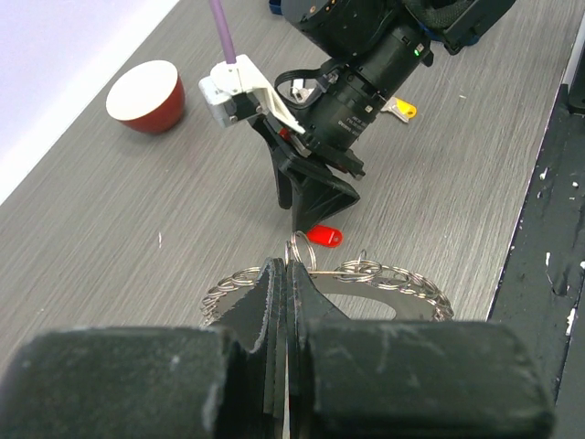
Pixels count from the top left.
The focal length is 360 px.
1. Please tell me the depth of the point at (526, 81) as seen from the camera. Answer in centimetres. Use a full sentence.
Measured from the camera, the point at (526, 81) is 42.7 cm away.
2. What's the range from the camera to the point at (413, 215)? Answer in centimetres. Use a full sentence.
From the lens, the point at (413, 215) is about 38.4 cm away.
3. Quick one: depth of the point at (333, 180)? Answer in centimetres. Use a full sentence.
Measured from the camera, the point at (333, 180) is 31.2 cm away.
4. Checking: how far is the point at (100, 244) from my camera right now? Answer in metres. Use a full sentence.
The range from the camera to the point at (100, 244) is 0.479 m.
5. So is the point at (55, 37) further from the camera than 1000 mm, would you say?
no
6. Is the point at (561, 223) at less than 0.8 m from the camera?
yes
